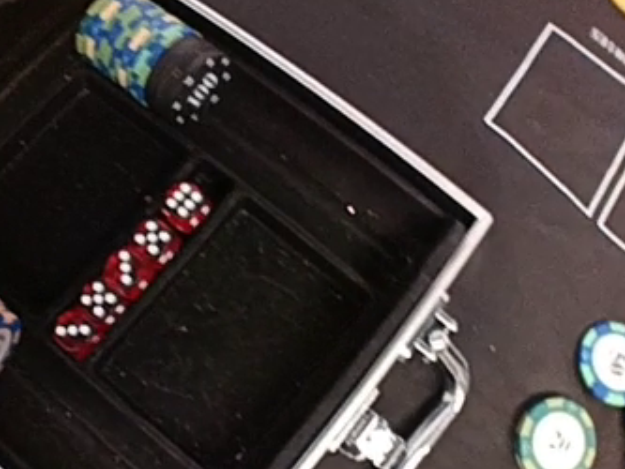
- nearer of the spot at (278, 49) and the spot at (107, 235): The spot at (107, 235)
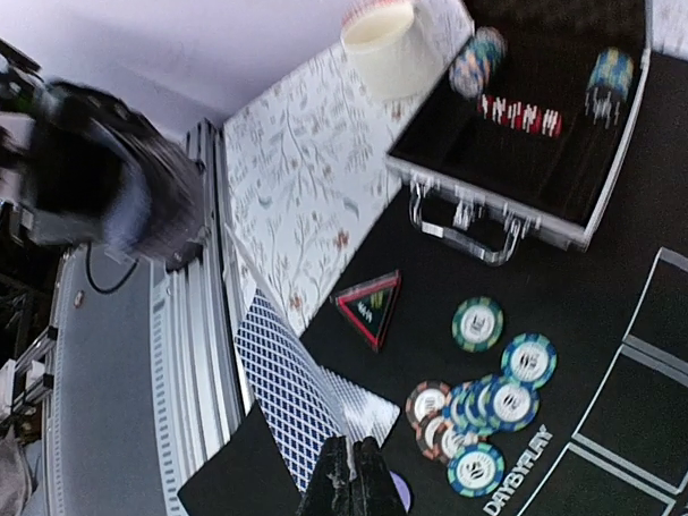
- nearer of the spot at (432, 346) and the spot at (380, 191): The spot at (432, 346)
